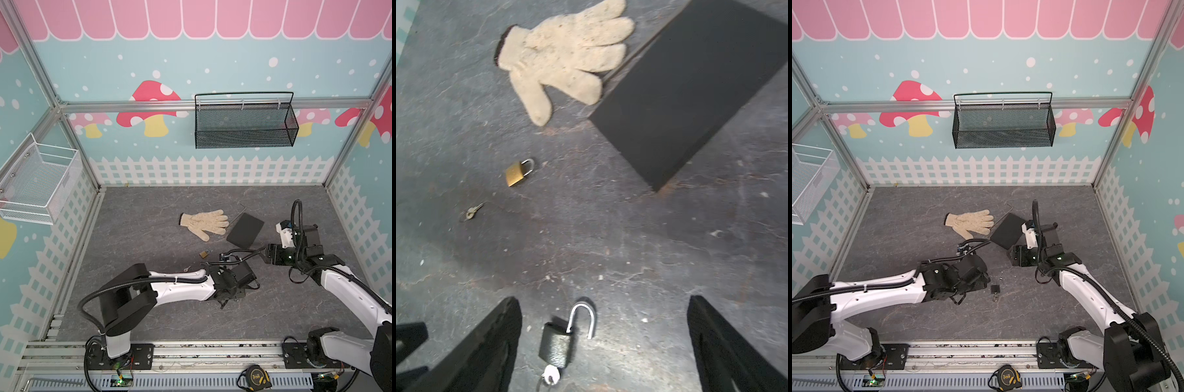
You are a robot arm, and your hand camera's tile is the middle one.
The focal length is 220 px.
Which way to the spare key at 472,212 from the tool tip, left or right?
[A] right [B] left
B
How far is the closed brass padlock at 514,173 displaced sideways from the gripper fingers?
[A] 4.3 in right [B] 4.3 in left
B
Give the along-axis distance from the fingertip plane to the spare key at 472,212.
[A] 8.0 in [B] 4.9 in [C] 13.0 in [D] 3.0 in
A
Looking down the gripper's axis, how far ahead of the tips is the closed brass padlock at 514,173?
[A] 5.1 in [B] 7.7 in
B
